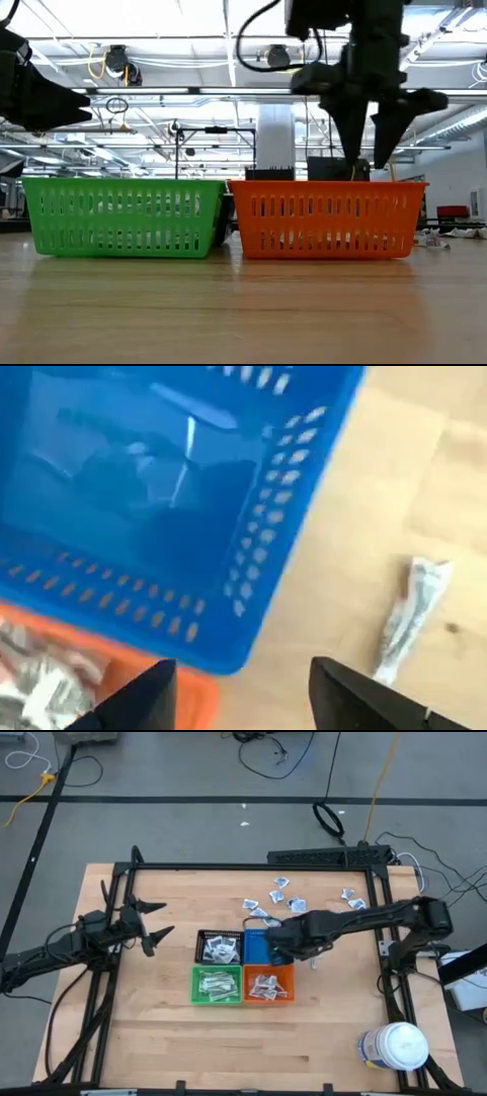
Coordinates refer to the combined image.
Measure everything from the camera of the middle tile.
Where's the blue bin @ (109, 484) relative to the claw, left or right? left
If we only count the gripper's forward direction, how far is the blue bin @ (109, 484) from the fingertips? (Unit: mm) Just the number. 95
